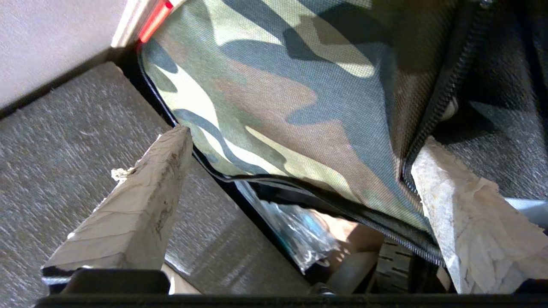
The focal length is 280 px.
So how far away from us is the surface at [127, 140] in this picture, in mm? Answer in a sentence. The range from the camera to the surface at [127, 140] is 567 millimeters.
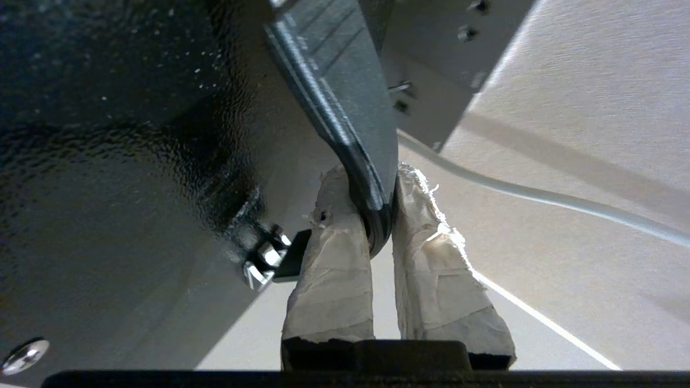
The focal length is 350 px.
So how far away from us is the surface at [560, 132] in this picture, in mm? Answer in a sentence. The range from the camera to the surface at [560, 132] is 240 millimeters.
